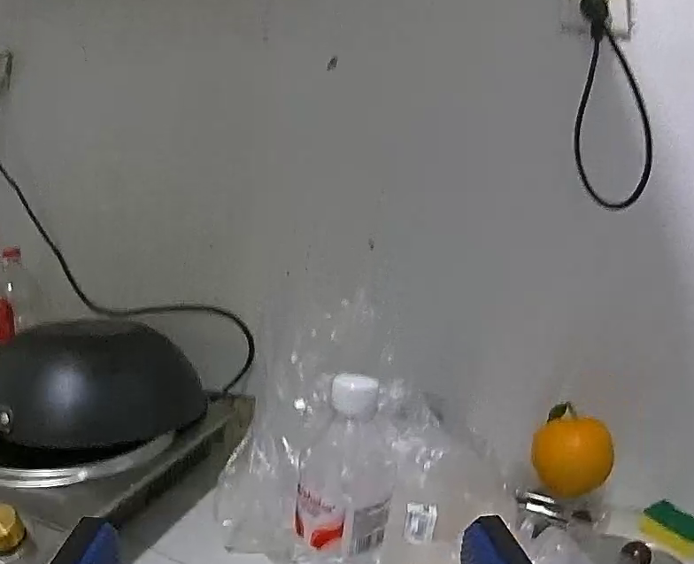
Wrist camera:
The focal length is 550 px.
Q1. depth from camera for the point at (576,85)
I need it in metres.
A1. 0.586

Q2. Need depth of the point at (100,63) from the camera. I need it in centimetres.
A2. 77.0

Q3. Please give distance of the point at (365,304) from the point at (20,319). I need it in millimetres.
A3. 552

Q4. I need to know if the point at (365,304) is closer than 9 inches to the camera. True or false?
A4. false

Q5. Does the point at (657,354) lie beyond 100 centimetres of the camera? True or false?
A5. false

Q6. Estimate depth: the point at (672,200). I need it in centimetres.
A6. 56.6

